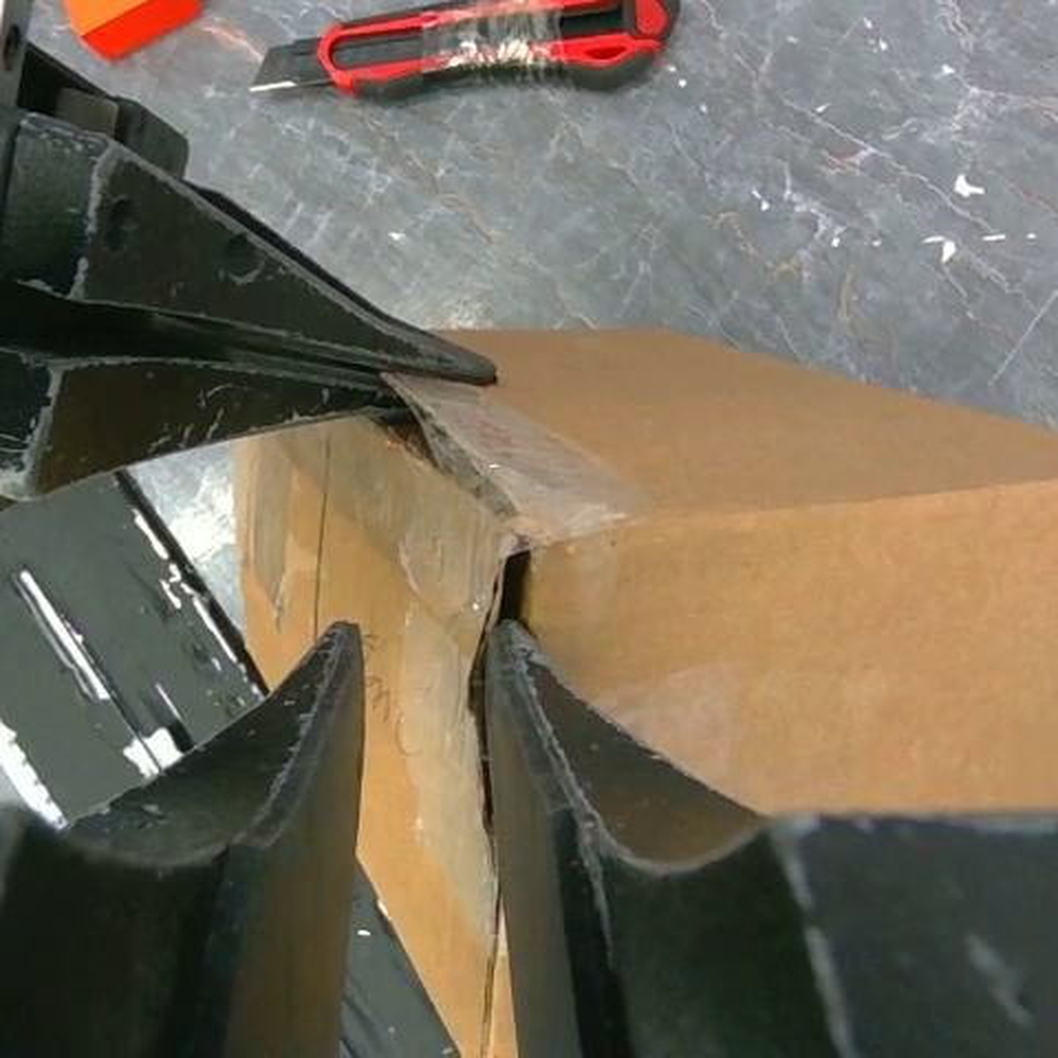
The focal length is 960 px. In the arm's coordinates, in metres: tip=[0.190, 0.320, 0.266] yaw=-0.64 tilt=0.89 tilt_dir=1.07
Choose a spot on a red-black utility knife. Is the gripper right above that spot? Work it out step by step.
Red-black utility knife: pixel (397, 54)
Where the gripper would land: (449, 623)
Error right in the picture ≈ -0.055 m
Error up in the picture ≈ 0.217 m
Picture right, in the arm's axes = (cos(yaw), sin(yaw)) = (cos(-0.64), sin(-0.64)) = (0.802, -0.597)
Picture up, in the arm's axes = (-sin(yaw), cos(yaw)) = (0.597, 0.802)
Move = error right × picture right + error up × picture up = -0.055 × (0.802, -0.597) + 0.217 × (0.597, 0.802) = (0.085, 0.207) m
Goal = tip + move = (0.190, 0.320) + (0.085, 0.207) = (0.275, 0.527) m
Distance to move = √(0.085² + 0.207²) = 0.224 m
Lined up (within 0.02 m)? 0.224 ≥ 0.02, so no
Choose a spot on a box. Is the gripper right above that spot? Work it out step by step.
Box: pixel (821, 563)
Where the gripper would land: (449, 623)
Error right in the picture ≈ 0.067 m
Error up in the picture ≈ 0.011 m
Picture right, in the arm's axes = (cos(yaw), sin(yaw)) = (cos(-0.64), sin(-0.64)) = (0.802, -0.597)
Picture up, in the arm's axes = (-sin(yaw), cos(yaw)) = (0.597, 0.802)
Move = error right × picture right + error up × picture up = 0.067 × (0.802, -0.597) + 0.011 × (0.597, 0.802) = (0.060, -0.031) m
Goal = tip + move = (0.190, 0.320) + (0.060, -0.031) = (0.250, 0.289) m
Distance to move = √(0.060² + (-0.031)²) = 0.068 m
Lined up (within 0.02 m)? 0.068 ≥ 0.02, so no
